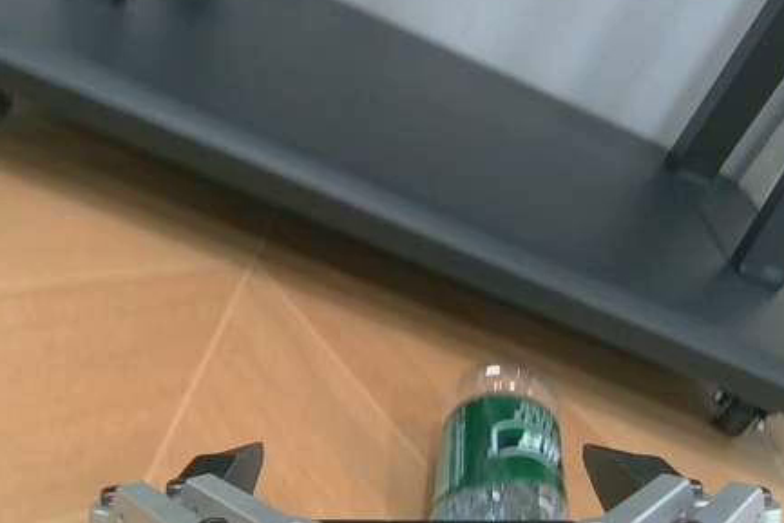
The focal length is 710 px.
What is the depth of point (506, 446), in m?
0.31
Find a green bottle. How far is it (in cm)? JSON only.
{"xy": [502, 444], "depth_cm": 31.0}
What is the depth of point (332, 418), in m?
0.37
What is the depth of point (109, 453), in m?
0.30
